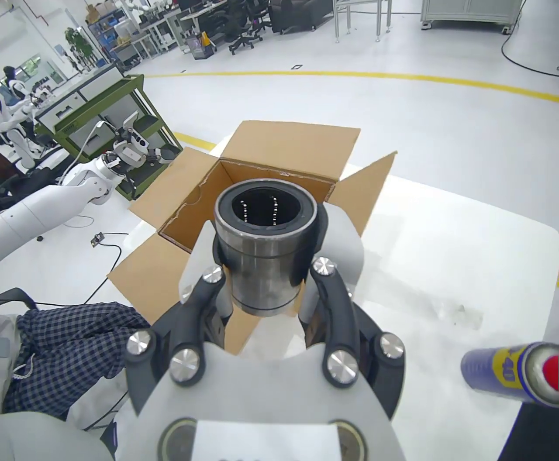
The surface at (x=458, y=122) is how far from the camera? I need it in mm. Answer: Looks like 1434 mm.
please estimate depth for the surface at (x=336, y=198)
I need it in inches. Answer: 13 in from the camera.
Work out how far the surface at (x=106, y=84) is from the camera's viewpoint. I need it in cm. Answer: 148 cm, roughly.
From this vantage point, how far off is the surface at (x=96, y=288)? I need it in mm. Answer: I'd estimate 1438 mm.
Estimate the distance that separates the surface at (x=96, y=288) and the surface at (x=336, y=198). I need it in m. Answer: They're about 1.83 m apart.
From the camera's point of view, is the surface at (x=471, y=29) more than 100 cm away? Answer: Yep.
